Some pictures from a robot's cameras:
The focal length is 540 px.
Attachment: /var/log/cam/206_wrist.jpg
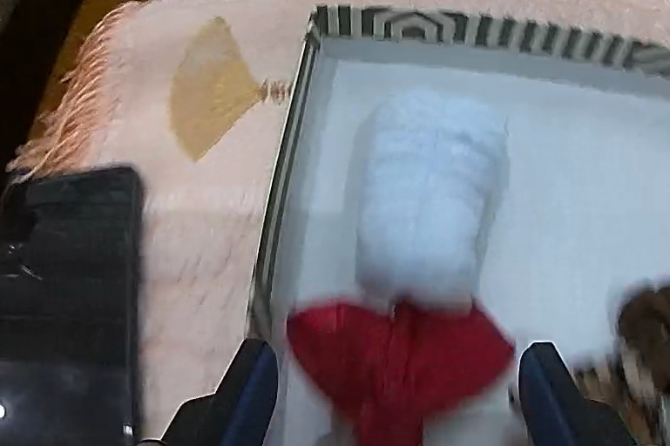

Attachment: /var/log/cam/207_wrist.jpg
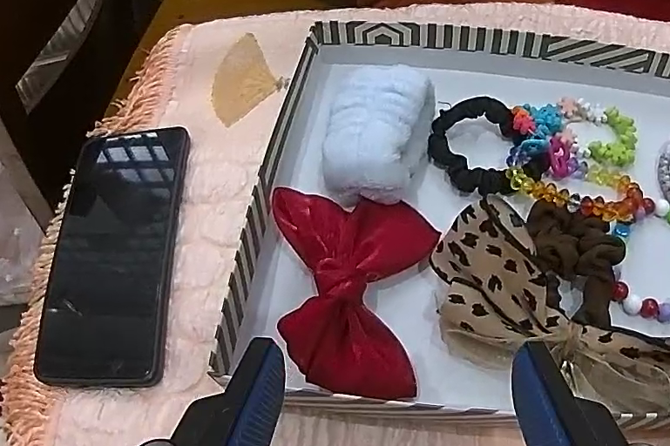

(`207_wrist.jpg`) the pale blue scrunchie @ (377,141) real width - 55 mm
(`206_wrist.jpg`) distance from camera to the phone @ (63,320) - 180 mm
